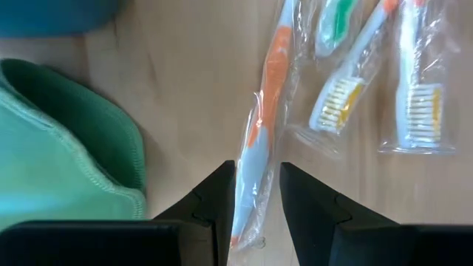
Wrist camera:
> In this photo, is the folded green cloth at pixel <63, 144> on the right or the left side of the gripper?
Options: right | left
left
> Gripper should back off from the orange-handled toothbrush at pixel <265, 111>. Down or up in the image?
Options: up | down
down
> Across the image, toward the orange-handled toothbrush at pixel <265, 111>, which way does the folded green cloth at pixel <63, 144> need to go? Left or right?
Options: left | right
right
